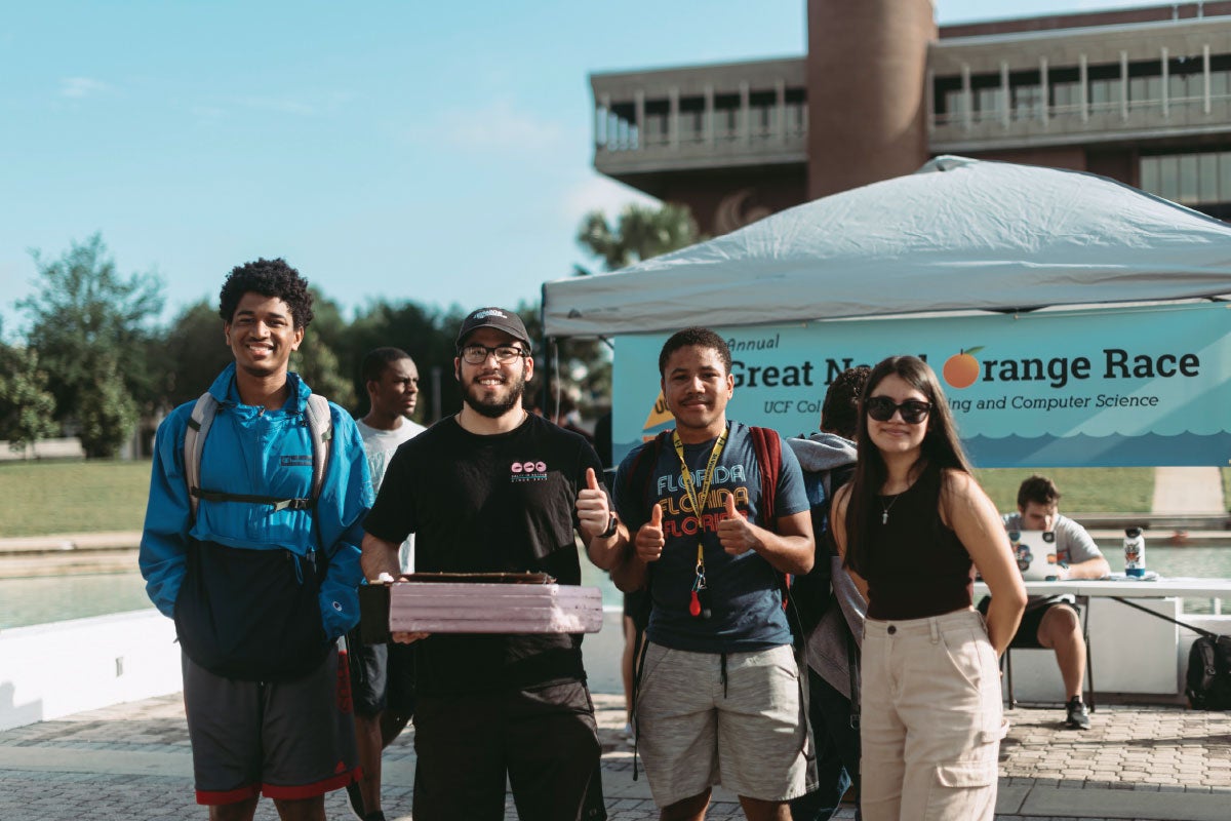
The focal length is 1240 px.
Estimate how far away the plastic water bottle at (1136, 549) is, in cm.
721.5
